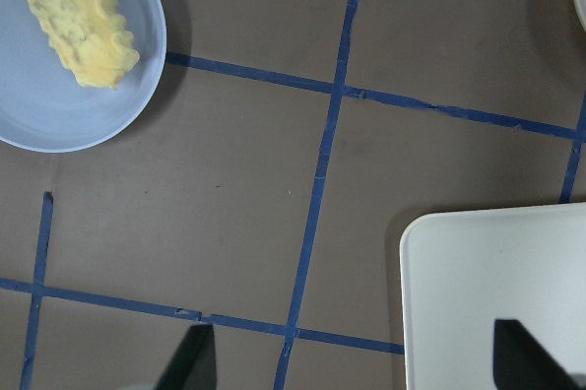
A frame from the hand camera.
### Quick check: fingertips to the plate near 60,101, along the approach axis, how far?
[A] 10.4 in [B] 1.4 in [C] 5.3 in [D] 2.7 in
A

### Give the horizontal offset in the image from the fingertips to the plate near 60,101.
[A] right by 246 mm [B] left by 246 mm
B

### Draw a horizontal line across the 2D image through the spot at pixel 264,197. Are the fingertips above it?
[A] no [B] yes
A

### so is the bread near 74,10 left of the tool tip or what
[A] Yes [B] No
A

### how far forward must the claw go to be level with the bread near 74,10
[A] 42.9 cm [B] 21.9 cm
B

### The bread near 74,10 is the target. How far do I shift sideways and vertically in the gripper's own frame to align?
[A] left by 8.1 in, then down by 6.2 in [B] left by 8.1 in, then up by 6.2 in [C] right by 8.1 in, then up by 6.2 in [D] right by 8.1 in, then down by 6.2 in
B

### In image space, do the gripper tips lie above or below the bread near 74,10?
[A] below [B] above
A

